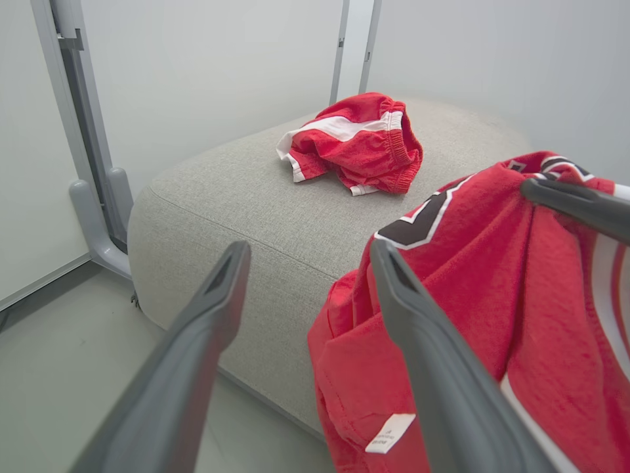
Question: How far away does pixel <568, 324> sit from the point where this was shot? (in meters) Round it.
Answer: About 0.13 meters.

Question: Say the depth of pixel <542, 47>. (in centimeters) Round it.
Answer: About 98 centimeters.

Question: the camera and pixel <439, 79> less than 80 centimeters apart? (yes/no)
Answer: No.

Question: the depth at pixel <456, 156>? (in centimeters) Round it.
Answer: About 56 centimeters.

